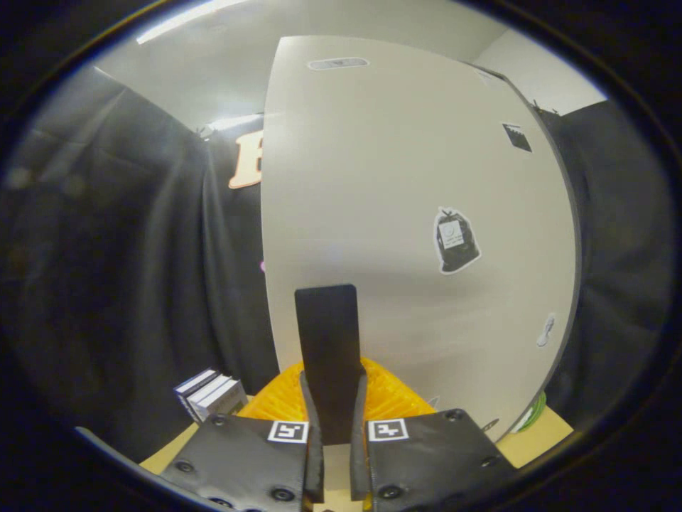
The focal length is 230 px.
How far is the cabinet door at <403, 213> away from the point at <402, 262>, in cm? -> 4
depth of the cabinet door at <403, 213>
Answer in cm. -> 16
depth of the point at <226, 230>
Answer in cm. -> 87
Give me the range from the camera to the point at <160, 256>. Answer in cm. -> 62
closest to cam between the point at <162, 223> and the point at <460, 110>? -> point at <460, 110>
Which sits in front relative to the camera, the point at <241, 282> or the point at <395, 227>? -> point at <395, 227>
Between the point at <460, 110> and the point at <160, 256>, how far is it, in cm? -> 88
